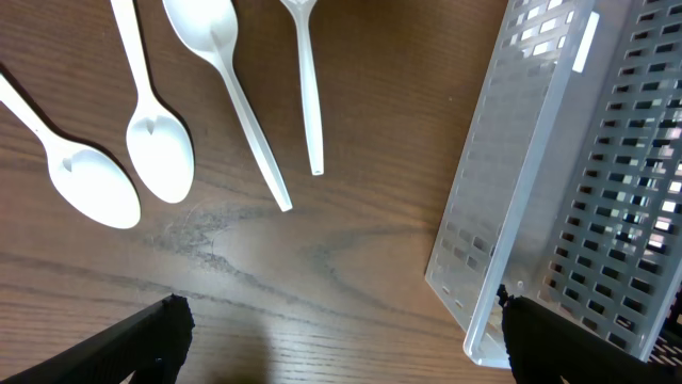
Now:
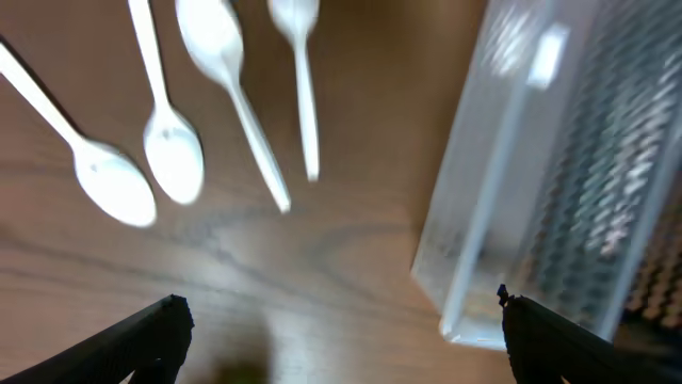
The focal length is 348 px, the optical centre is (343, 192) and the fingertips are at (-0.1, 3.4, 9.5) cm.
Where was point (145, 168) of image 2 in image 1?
[127, 165]
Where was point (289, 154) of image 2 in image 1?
[286, 152]
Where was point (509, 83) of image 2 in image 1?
[542, 67]
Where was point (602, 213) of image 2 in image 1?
[643, 214]
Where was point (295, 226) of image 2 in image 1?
[296, 228]
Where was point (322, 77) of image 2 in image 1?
[326, 65]
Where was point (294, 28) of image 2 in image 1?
out of view
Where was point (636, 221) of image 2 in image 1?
out of view
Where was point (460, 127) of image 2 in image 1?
[481, 119]
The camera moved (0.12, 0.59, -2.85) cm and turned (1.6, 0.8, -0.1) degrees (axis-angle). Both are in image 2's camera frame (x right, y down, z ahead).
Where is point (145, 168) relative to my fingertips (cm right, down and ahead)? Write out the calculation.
Same point in image 1: (127, 165)
Lens distortion: small
Corrected for the turn = (127, 165) rotated by (-1.6, -0.8, 0.1) degrees = (121, 174)
Shift in x = 121 − 145 = -24 px
Pixels from centre = 121 − 343 = -222 px
Depth = (focal length × move right − pixels from centre × move ahead) / shift = (348 × 0.12 − (-222) × (-2.85)) / (-24) = (41.76 − 632.7) / (-24) = -590.94 / (-24) = 24.6 cm
Right of the camera = (x − centre x) × depth / focal length = (145 − 343) × 24.6 / 348 = -14.0 cm
Down from the camera = (y − centre y) × depth / focal length = (168 − 192) × 24.6 / 348 = -1.7 cm
Offset = (right, down, depth) − fingertips = (-14.0, -1.7, 24.6) − (-0.1, 3.4, 9.5) = (-13.9, -5.1, 15.1) cm
If I closed now, would that point be between the fingertips? no
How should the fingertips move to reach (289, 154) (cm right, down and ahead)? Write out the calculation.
Same point in image 1: (286, 152)
Lens distortion: small
Corrected for the turn = (286, 152) rotated by (-1.6, -0.8, 0.1) degrees = (281, 162)
Shift in x = 281 − 289 = -8 px, too small to triangulate
Estimated depth ≈ 27.0 cm
Right of the camera = (x − centre x) × depth / focal length = (289 − 343) × 27.0 / 348 = -4.2 cm
Down from the camera = (y − centre y) × depth / focal length = (154 − 192) × 27.0 / 348 = -2.9 cm
Offset = (right, down, depth) − fingertips = (-4.2, -2.9, 27.0) − (-0.1, 3.4, 9.5) = (-4.1, -6.3, 17.5) cm
If I closed now, would that point be between the fingertips? no
